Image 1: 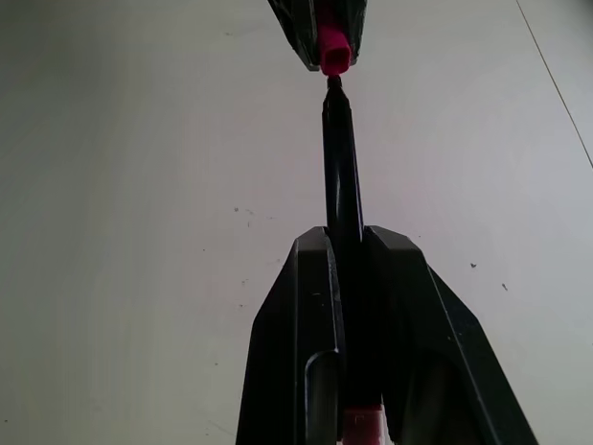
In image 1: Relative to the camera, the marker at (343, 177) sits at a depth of four inches.
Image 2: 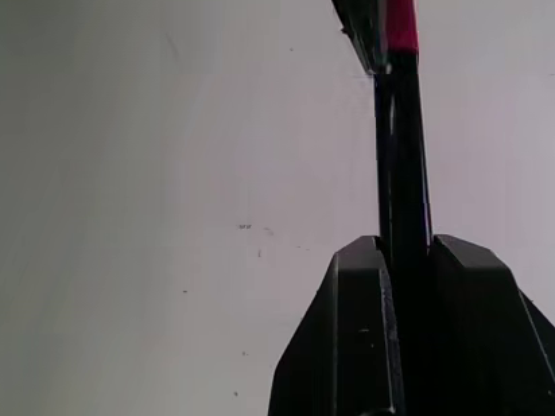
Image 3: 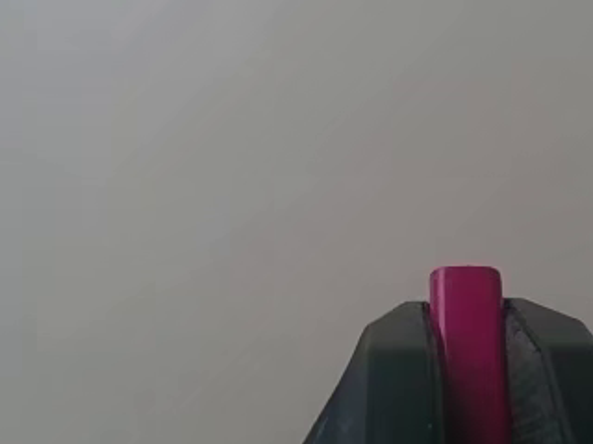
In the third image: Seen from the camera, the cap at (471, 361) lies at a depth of three inches.
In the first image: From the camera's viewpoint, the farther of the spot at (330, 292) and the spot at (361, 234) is the spot at (361, 234).
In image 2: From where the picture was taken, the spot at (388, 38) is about four inches away.
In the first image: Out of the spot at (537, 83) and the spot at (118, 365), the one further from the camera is the spot at (537, 83).
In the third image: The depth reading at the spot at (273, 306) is four inches.
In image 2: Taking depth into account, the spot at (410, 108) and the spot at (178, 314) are four inches apart.
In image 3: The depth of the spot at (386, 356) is three inches.
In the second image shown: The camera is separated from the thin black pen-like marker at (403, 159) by four inches.
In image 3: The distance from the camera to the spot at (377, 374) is three inches.
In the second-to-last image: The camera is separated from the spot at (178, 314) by six inches.
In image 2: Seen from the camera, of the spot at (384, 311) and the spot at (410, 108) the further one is the spot at (410, 108).
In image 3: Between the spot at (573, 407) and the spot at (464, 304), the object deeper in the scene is the spot at (464, 304).
